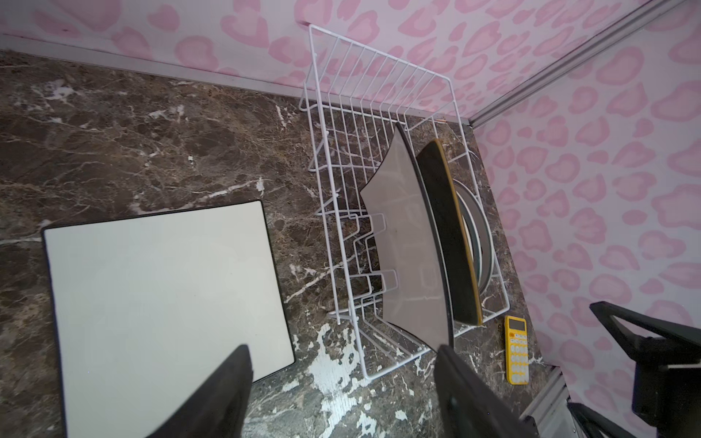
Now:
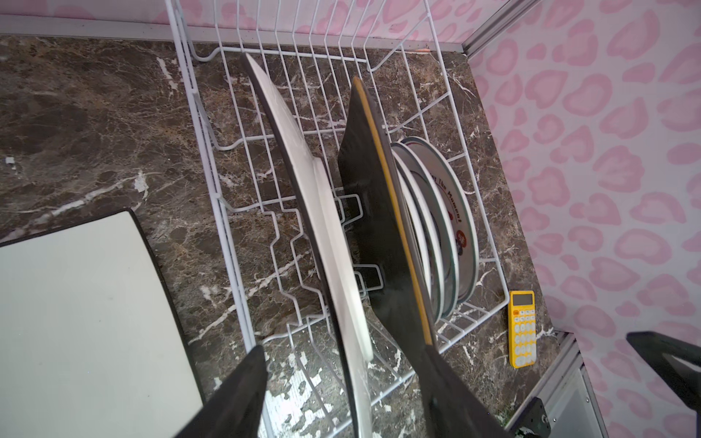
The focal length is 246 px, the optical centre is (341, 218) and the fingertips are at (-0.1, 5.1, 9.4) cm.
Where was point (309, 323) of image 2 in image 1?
[363, 304]
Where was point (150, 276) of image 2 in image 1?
[266, 248]
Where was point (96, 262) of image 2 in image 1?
[235, 232]
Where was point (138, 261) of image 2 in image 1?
[260, 236]
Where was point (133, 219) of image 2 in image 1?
[261, 207]
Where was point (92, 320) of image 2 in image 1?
[229, 272]
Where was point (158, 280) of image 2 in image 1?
[270, 251]
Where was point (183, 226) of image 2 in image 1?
[282, 219]
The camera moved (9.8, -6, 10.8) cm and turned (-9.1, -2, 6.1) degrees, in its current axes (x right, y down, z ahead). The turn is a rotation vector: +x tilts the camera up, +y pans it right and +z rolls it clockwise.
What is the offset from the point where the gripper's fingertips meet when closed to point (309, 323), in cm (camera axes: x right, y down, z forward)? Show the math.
Same point in image 1: (363, 304)
Lens distortion: small
With the camera's turn undone = (363, 304) rotated by (9.1, 2, -6.1) degrees = (377, 259)
Shift in x = 377 − 309 = 68 px
Pixels from centre = 377 − 341 = 36 px
Depth = (focal length × move right − pixels from centre × move ahead) / shift = (246 × 9.8 − 36 × 10.8) / 68 = (2410.8 − 388.8) / 68 = 2022 / 68 = 29.7 cm
Right of the camera ≈ -3.8 cm
Down from the camera ≈ 11.8 cm
Offset = (right, down, depth) − fingertips = (-3.8, 11.8, 29.7) − (-0.1, 5.1, 9.4) = (-3.7, 6.7, 20.3) cm
Between the fingers? no
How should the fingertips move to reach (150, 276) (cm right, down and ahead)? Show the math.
Same point in image 1: (266, 248)
Lens distortion: small
With the camera's turn undone = (266, 248) rotated by (9.1, 2, -6.1) degrees = (277, 216)
Shift in x = 277 − 150 = 127 px
Pixels from centre = 277 − 341 = -64 px
Depth = (focal length × move right − pixels from centre × move ahead) / shift = (246 × 9.8 − (-64) × 10.8) / 127 = (2410.8 − (-691.2)) / 127 = 3102 / 127 = 24.4 cm
Right of the camera ≈ -18.9 cm
Down from the camera ≈ 5.4 cm
Offset = (right, down, depth) − fingertips = (-18.9, 5.4, 24.4) − (-0.1, 5.1, 9.4) = (-18.8, 0.3, 15.0) cm
Between the fingers? no
